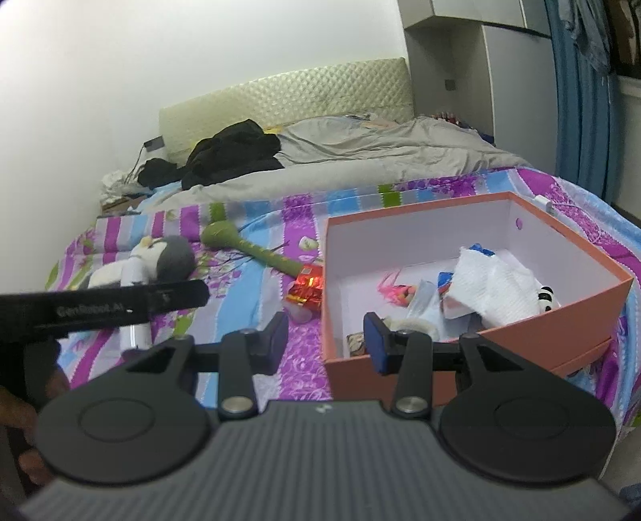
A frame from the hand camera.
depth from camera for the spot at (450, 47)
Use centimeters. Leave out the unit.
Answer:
175
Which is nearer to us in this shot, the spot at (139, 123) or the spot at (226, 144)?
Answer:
spot at (226, 144)
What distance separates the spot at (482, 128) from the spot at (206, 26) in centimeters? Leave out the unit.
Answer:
214
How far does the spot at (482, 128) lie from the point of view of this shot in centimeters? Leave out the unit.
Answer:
178
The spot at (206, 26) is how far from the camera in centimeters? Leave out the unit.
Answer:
159
